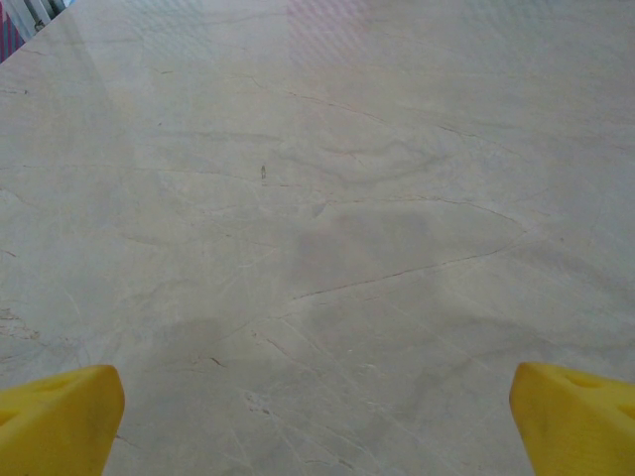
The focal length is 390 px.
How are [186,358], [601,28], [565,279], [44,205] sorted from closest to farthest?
[186,358] < [565,279] < [44,205] < [601,28]

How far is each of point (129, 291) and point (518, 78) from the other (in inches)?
11.63

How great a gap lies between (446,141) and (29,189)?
24.5cm

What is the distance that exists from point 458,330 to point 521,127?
15.7 centimetres

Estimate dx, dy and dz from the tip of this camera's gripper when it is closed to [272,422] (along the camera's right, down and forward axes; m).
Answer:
(-0.015, 0.031, 0.046)

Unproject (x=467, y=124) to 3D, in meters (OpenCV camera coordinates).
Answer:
(0.100, -0.074, 0.250)

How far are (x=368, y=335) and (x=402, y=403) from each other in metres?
0.029

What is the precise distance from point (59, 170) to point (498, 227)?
9.72 inches

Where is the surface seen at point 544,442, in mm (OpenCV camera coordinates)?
(49, 43, 82)

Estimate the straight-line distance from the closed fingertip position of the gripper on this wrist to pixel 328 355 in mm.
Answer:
63

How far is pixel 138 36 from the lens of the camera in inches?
13.38

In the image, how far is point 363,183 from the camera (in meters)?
0.215

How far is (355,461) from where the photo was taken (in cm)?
13.1

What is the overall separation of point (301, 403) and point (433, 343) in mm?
58

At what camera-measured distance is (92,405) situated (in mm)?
83

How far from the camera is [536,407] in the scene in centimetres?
8.4

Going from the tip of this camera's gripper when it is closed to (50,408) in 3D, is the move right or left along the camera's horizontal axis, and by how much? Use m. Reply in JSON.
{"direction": "left", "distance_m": 0.048}

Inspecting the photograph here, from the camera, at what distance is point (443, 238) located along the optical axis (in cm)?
19.0

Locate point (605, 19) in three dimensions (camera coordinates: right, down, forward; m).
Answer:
(0.264, -0.198, 0.347)

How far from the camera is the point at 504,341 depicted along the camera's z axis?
6.16 inches

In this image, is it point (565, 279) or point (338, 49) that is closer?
point (565, 279)

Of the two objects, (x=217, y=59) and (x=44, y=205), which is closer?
(x=44, y=205)

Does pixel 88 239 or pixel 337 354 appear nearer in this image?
pixel 337 354

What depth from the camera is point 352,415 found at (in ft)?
0.460

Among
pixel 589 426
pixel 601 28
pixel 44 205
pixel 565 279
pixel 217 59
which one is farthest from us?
pixel 601 28

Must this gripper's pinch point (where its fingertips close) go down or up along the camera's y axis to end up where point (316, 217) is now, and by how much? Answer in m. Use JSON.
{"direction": "up", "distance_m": 0.046}

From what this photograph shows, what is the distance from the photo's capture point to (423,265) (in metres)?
0.180
